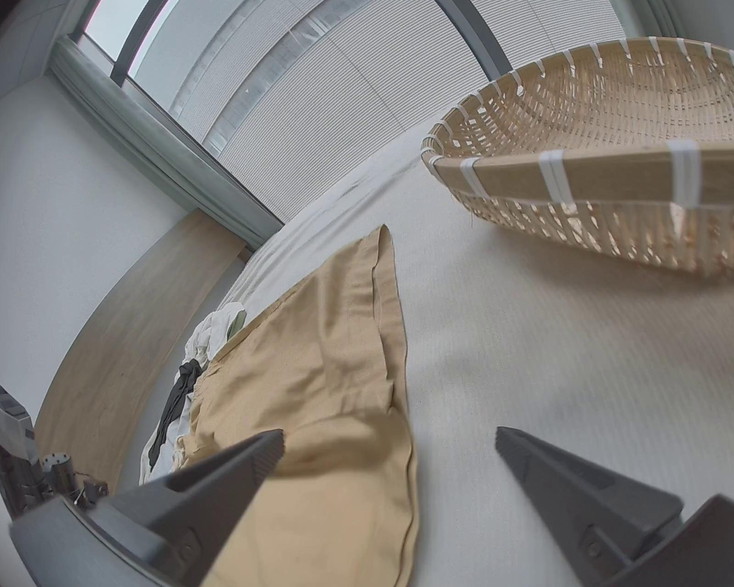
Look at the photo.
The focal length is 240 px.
Q1. the camera and the spot at pixel (331,266) more than 500 millimetres apart? Write 1 for yes and 0 for no.
A1. 0

Q2. Can you tell how far the spot at pixel (388,516) is from the camera? [millimeters]
A2. About 83 millimetres

Q3. Find which of the spot at pixel (518,473) and the spot at pixel (507,371) lies farther from the camera.
A3. The spot at pixel (507,371)

Q4. For the log: distance between the spot at pixel (388,516) and the spot at pixel (507,371)? [millimeters]
A4. About 88 millimetres

Q5. is the camera less than 500 millimetres away from the spot at pixel (369,151)
Write 1 for yes and 0 for no.
A5. 0

Q6. What's the range from the camera to the spot at pixel (303,272)? [millimeters]
A6. About 424 millimetres

